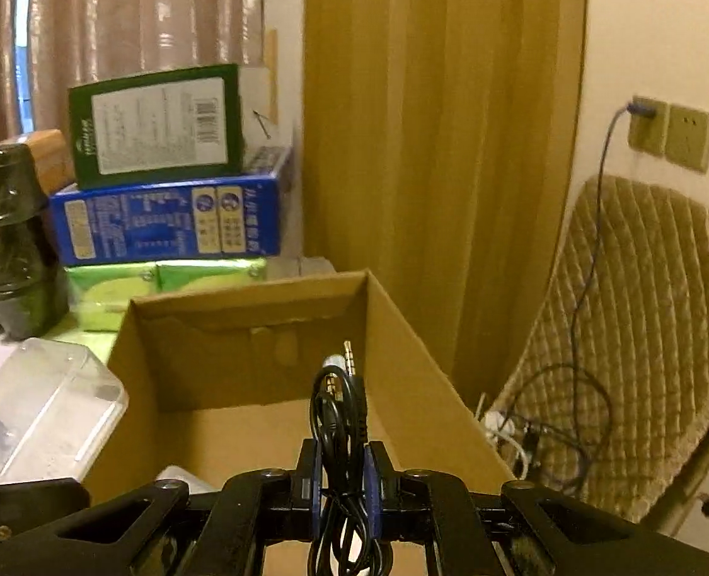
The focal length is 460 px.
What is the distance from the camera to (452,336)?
2.988 ft

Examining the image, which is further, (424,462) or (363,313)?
(363,313)

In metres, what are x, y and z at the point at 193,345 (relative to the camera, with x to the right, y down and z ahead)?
(-0.141, 0.048, 0.394)

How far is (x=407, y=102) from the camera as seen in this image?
2.260ft

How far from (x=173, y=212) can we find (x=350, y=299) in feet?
0.74

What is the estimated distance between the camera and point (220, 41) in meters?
1.28

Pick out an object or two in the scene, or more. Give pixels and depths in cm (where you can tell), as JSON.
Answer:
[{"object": "cable", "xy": [343, 458]}, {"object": "cardboard box", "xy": [242, 357], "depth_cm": 41.2}]

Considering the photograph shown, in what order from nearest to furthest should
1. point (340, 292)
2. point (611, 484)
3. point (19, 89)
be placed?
point (340, 292) → point (611, 484) → point (19, 89)

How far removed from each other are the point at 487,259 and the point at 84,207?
672 mm

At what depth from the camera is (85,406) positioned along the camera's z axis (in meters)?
0.14

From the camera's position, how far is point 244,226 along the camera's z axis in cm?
49.9

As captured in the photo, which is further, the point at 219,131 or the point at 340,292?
the point at 219,131

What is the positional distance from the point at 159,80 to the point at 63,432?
0.41 m

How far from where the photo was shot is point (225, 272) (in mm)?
515

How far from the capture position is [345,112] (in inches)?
26.62

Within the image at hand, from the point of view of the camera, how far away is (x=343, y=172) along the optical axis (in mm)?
716

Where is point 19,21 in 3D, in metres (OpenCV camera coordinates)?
(-1.039, -0.895, 1.045)

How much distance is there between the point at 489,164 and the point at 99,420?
2.462 feet
